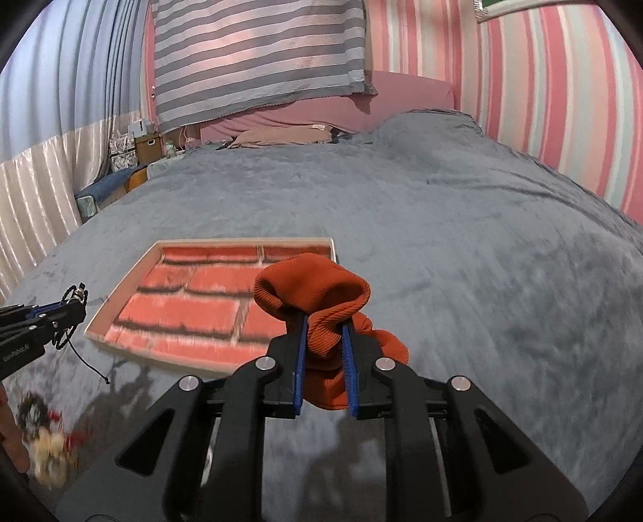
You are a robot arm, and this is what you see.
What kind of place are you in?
A bedroom, over a bed.
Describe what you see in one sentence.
My gripper is holding a bunched-up rust-orange ribbed cloth above a grey-covered bed, with a shallow brick-patterned tray or box lying on it and striped walls behind.
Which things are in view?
An orange ribbed cloth, a brick-patterned tray or box, a grey bed cover, pillows, curtains, a striped wall and part of another robotic arm or gripper.
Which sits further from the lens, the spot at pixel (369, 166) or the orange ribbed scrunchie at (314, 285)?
the spot at pixel (369, 166)
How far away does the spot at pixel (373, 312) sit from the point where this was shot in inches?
around 12.0 in
